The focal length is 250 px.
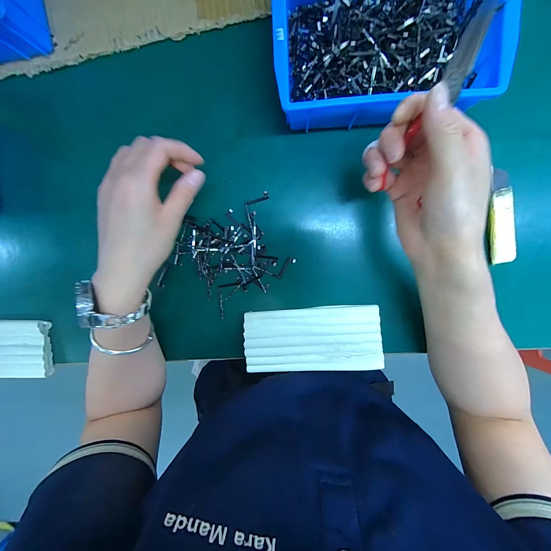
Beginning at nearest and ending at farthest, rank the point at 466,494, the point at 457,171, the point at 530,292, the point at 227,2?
the point at 457,171 < the point at 466,494 < the point at 227,2 < the point at 530,292

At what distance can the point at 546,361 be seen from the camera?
857mm

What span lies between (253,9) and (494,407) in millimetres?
496

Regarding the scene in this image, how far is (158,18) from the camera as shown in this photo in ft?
0.916

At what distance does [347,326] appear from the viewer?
304 mm

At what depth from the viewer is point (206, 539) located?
0.160 m

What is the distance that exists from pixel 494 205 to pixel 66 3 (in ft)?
1.725

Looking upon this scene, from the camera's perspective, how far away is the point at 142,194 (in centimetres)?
20.6

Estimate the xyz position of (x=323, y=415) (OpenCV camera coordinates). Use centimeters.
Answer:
(5.2, 14.9, 26.9)

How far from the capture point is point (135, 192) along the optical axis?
203 mm

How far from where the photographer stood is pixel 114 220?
0.209 m

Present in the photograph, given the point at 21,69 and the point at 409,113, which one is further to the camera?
the point at 21,69

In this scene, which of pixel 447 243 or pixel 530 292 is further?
pixel 530 292

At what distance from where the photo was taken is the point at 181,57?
289 mm

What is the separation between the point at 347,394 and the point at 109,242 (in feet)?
1.013

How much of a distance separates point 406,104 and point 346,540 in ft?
1.006

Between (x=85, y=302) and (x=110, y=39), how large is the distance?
11.72 inches

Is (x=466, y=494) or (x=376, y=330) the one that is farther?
(x=376, y=330)

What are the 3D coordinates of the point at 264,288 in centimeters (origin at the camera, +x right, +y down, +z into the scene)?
(-1.3, 1.6, 31.4)

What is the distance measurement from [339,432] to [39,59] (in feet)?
1.736

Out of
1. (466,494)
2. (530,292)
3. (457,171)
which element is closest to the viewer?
(457,171)

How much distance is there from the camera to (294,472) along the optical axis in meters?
0.207

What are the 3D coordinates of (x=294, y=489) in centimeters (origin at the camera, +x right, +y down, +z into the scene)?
(1.4, 16.5, 19.5)
